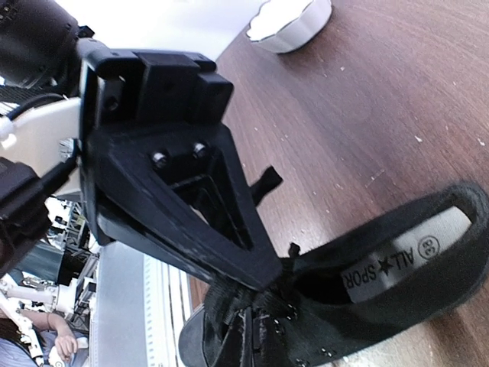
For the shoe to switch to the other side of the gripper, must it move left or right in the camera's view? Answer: Left
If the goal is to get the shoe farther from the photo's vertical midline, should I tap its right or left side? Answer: Left
